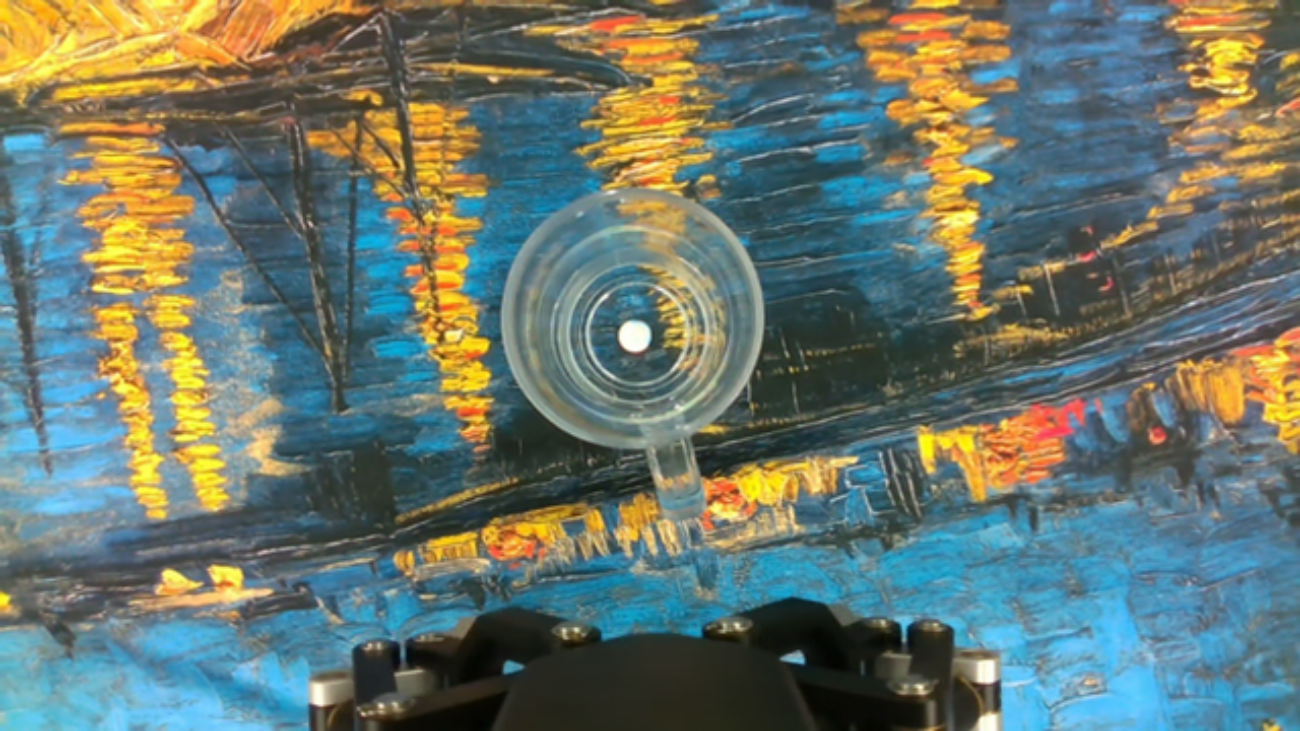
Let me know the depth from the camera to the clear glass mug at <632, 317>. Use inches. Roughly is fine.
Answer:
18 inches
